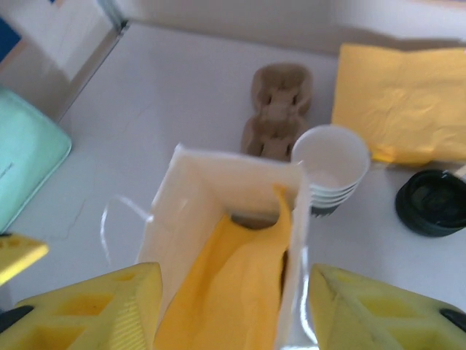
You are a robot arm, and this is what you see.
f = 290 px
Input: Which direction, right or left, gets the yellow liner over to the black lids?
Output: right
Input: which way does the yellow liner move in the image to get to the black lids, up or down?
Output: up
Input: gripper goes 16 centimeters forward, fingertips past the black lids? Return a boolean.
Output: false
